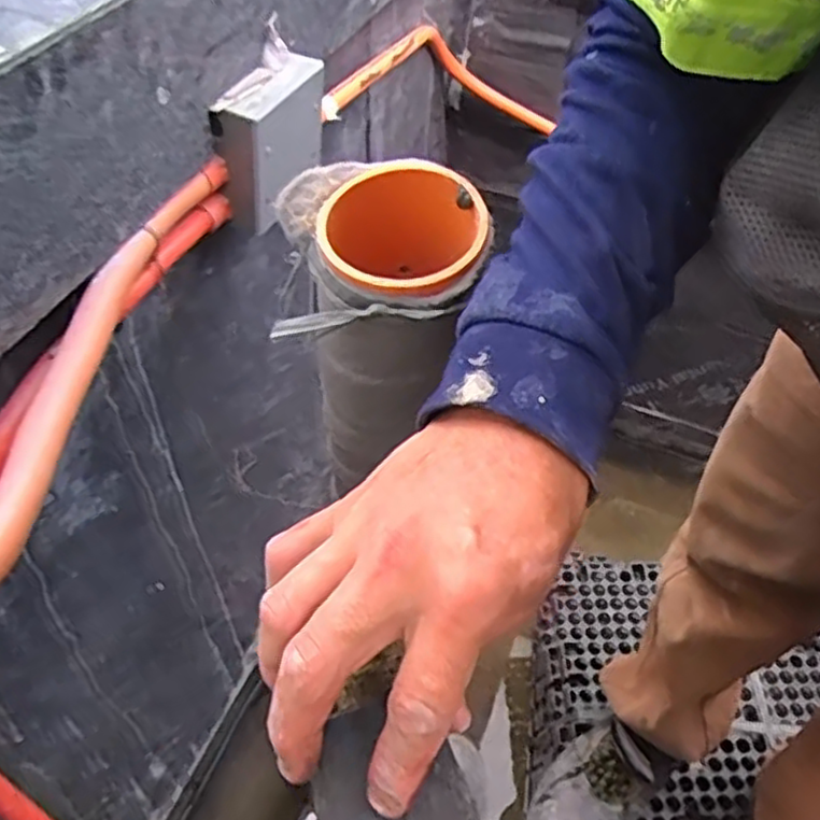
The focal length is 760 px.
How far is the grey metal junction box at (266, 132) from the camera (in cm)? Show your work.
Opposite edges: (264, 65), (259, 235)
Actual size ≈ 14.8 cm
Size in pixels = √((264 - 259)² + (235 - 65)²) = 170 px
Depth = focal length · actual size / size in pixels = 760 · 14.8 / 170 = 66.2 cm
